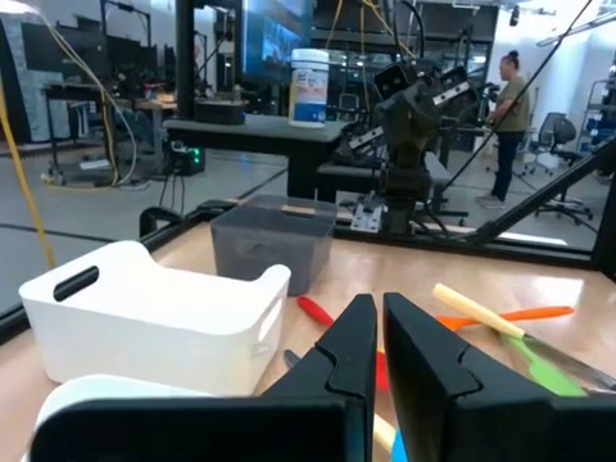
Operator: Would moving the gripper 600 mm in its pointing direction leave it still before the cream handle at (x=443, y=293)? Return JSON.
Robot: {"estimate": false}
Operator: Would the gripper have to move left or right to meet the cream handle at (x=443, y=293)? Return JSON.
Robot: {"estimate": "right"}
